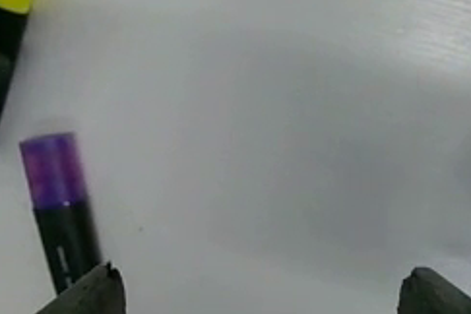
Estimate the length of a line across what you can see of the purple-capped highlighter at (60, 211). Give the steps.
Real size ≈ 2.7 cm
Endpoints: (34, 217), (89, 205)
Size in pixels = √((89 - 34)² + (217 - 205)²) = 56 px
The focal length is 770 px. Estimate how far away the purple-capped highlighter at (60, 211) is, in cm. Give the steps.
Distance from the camera = focal length · real size / size in pixels = 770 · 2.7 / 56 = 37.1 cm
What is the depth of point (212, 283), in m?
0.360
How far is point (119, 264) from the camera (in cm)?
37.3
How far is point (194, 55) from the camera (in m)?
0.340
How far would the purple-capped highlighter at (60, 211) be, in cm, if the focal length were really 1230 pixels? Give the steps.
Distance from the camera = focal length · real size / size in pixels = 1230 · 2.7 / 56 = 59.3 cm
